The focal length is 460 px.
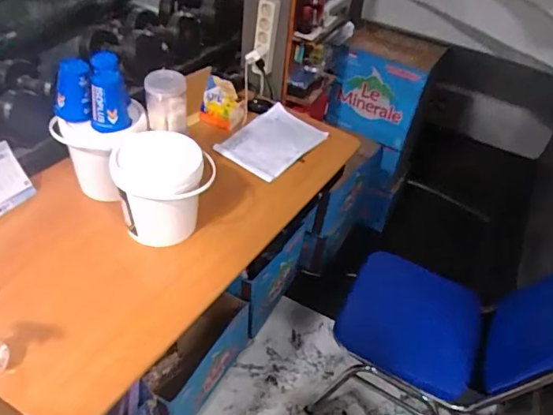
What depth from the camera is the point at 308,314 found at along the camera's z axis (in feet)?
6.814

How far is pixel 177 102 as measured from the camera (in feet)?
3.755

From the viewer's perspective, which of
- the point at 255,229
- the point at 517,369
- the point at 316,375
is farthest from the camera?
the point at 316,375

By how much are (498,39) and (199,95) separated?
3.291 feet

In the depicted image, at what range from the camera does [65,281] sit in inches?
40.38

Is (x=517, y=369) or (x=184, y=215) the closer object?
(x=184, y=215)

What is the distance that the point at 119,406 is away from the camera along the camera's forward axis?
1203mm

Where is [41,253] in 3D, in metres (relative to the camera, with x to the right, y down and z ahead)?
(-0.561, 0.110, 1.093)

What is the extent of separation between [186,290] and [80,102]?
1.689 feet

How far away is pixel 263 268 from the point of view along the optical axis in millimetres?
1696

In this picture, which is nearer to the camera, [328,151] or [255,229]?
[255,229]

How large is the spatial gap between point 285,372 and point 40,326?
1134 millimetres

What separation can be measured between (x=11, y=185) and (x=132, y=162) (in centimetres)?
36.7

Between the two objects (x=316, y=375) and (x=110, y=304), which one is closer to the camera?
(x=110, y=304)

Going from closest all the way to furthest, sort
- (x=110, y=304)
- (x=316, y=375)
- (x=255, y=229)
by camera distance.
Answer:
1. (x=110, y=304)
2. (x=255, y=229)
3. (x=316, y=375)

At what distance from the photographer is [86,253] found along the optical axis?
1.110m

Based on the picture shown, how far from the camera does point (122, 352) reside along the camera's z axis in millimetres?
891

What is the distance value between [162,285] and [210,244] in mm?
171

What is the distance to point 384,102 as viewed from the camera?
204.3 cm

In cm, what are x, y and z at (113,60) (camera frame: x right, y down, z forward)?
(-41.1, -37.0, 115.1)

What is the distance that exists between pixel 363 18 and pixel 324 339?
1.417 m

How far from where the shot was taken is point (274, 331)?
201.3 centimetres

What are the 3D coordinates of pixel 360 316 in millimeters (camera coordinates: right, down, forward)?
(322, 418, 1750)
